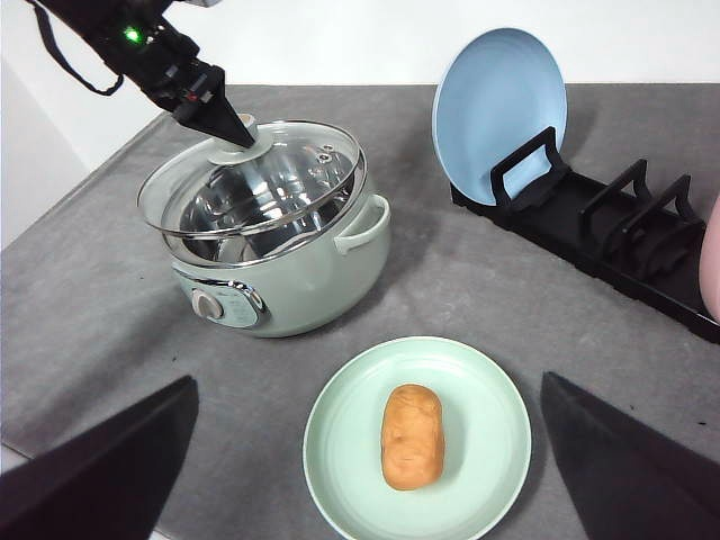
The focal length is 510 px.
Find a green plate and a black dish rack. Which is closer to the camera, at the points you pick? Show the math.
Green plate: pixel (486, 424), depth ≈ 45.5 cm
Black dish rack: pixel (621, 236), depth ≈ 51.3 cm
Comparison: 45.5 < 51.3
Closer to the camera: green plate
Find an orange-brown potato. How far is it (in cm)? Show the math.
Location: (411, 439)
Opposite edges: (412, 384), (412, 488)
Size in pixels = 488 - 384 = 104 px
True size ≈ 8.7 cm
Depth = focal length · true size / size in pixels = 510 · 8.7 / 104 = 42.7 cm
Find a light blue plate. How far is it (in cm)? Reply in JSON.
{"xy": [501, 92], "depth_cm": 62.0}
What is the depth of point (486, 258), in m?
0.60
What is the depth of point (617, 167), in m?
0.66
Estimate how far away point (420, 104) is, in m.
0.88
